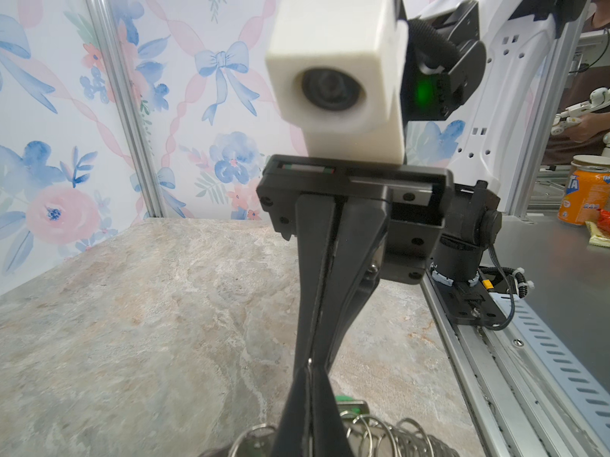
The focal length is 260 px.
Operator: From where this photo was taken, how far away is the spot at pixel 558,171? Reply in plain English.
Robot: From where the picture was taken, the spot at pixel 558,171 is about 97.7 centimeters away.
Operator: From this vantage point, how far off is the spot at pixel 516,213? Reply in plain English.
Robot: The depth at the spot at pixel 516,213 is 64.1 centimeters.
Operator: depth from camera for the spot at pixel 296,53
Reply in plain English.
Robot: The z-distance from the camera to the spot at pixel 296,53 is 7.1 centimeters.
Operator: distance camera the spot at pixel 290,187
Reply in plain English.
Robot: The spot at pixel 290,187 appears at a camera distance of 13.4 centimeters.
Operator: Looking at this photo, would you say the spot at pixel 105,103 is nearer to the camera than the spot at pixel 535,256? Yes or no?
Robot: no
Operator: Please give distance of the spot at pixel 290,187 from the spot at pixel 558,171. Reply in plain English.
Robot: Between the spot at pixel 290,187 and the spot at pixel 558,171, the distance is 131.4 centimeters.
